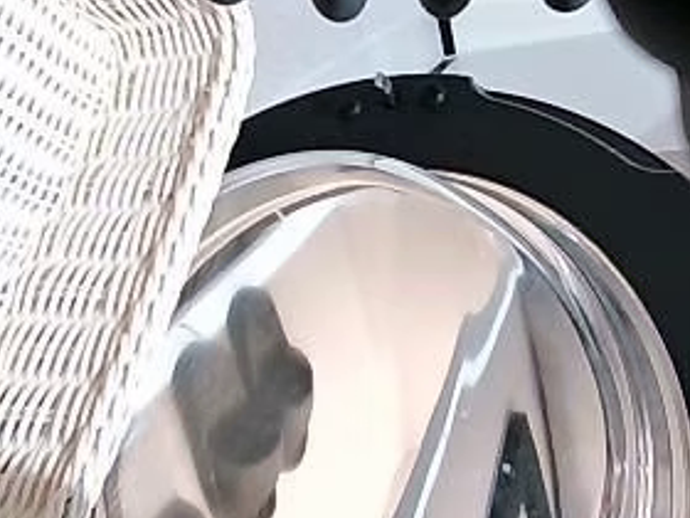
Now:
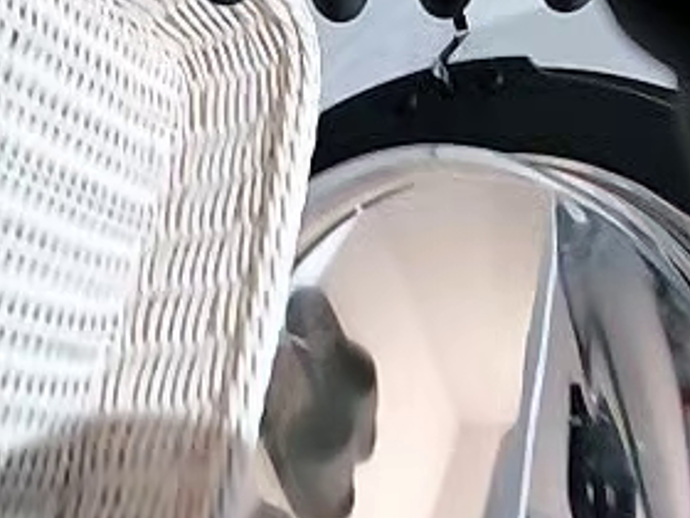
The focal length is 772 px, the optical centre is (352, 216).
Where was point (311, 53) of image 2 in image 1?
[245, 44]
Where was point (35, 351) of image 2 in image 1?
out of view
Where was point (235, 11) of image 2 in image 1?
out of view
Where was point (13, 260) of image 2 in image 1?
out of view
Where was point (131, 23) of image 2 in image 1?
out of view
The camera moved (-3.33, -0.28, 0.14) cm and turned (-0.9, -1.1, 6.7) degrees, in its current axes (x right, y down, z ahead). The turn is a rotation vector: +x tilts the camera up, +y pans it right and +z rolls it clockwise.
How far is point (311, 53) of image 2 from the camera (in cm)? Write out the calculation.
Same point in image 1: (245, 44)
Lens distortion: small
With the camera's turn undone = (245, 44) rotated by (0.9, 1.1, -6.7) degrees = (240, 45)
Shift in x = 240 − 311 = -71 px
Pixels from centre = 240 − 352 = -112 px
Depth = (focal length × move right − pixels from centre × move ahead) / shift = (772 × (-3.33) − (-112) × 0.14) / (-71) = (-2570.76 − (-15.68)) / (-71) = -2555.08 / (-71) = 36.0 cm
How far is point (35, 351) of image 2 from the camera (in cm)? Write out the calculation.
Same point in image 1: out of view, so can't triangulate
Depth by eye ≈ 28.6 cm
